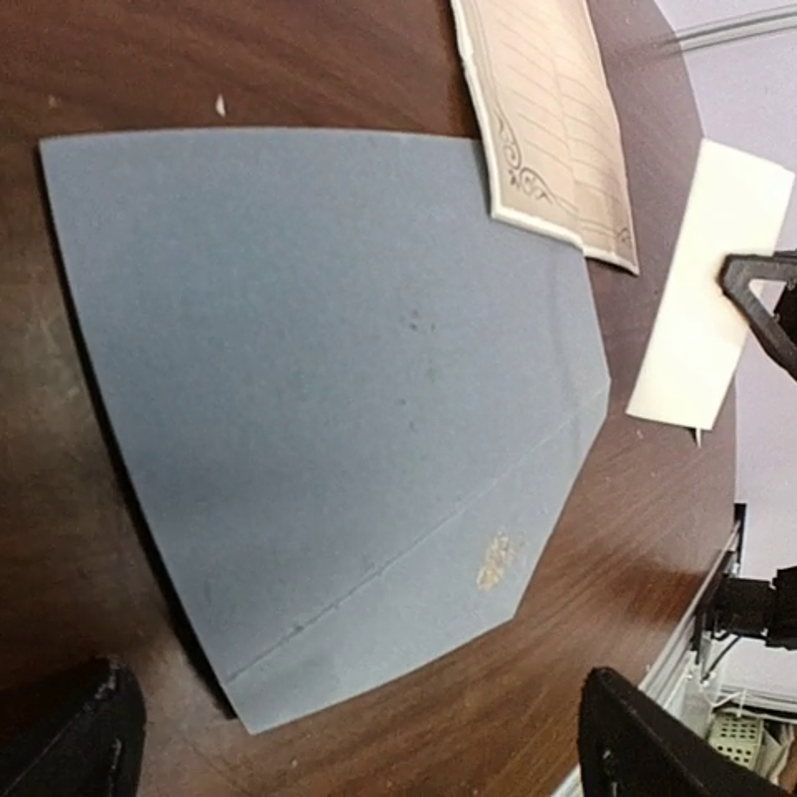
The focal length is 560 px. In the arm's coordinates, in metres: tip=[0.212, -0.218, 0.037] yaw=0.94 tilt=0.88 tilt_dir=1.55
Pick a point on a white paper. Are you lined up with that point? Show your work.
White paper: pixel (741, 191)
Going straight down, the gripper lands at: (259, 656)
Error right in the picture ≈ 0.195 m
Error up in the picture ≈ 0.159 m
Picture right, in the arm's axes = (cos(yaw), sin(yaw)) = (cos(0.94), sin(0.94)) = (0.590, 0.808)
Picture up, in the arm's axes = (-sin(yaw), cos(yaw)) = (-0.808, 0.590)
Move = error right * picture right + error up * picture up = 0.195 * (0.590, 0.808) + 0.159 * (-0.808, 0.590) = (-0.013, 0.251) m
New position = tip + move = (0.212, -0.218) + (-0.013, 0.251) = (0.199, 0.033) m
Length of the move = sqrt((-0.013)^2 + 0.251^2) = 0.251 m
Lined up (within 0.02 m)? 0.251 >= 0.02, so no
